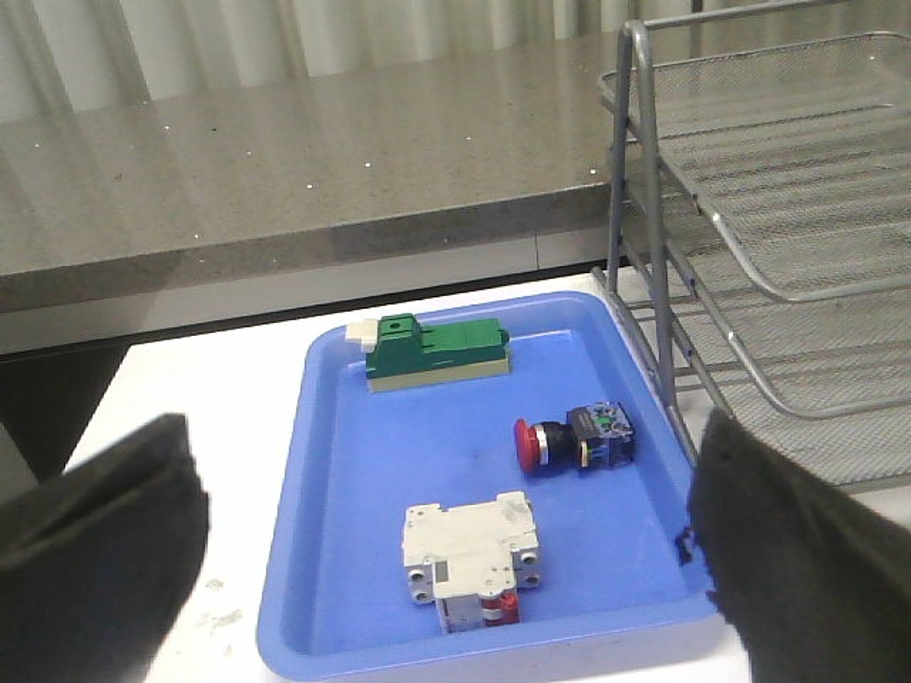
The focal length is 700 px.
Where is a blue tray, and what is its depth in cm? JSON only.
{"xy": [372, 456], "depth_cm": 51.9}
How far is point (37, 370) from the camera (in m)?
0.72
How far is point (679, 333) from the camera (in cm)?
47.6
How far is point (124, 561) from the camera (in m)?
0.08
